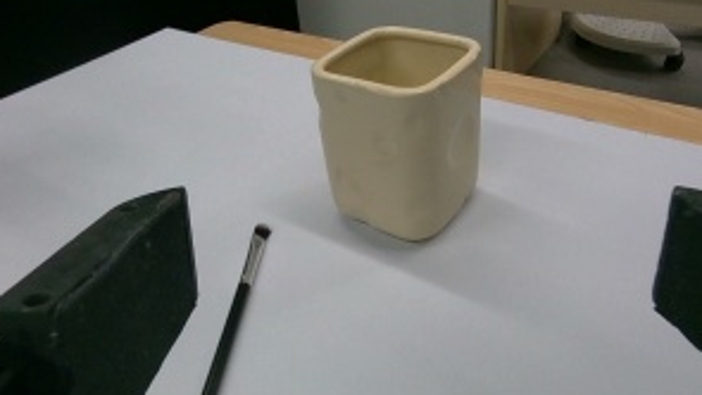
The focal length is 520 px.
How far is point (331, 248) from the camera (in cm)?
32.5
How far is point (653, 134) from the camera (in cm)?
42.6
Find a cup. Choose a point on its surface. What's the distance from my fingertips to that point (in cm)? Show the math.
Where the fingertips would meet: at (417, 215), depth ~ 11.2 cm
Cup: at (429, 136), depth ~ 27.1 cm
Forward = object depth - fingertip depth = 27.1 - 11.2 = 15.9 cm
Right of the fingertips ~ 1.9 cm
Down from the fingertips ~ -3.0 cm
Straight-line distance = sqrt(forward**2 + right**2 + down**2) = sqrt(15.9**2 + 1.9**2 + (-3.0)**2) = 16.3 cm
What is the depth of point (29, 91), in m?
0.568
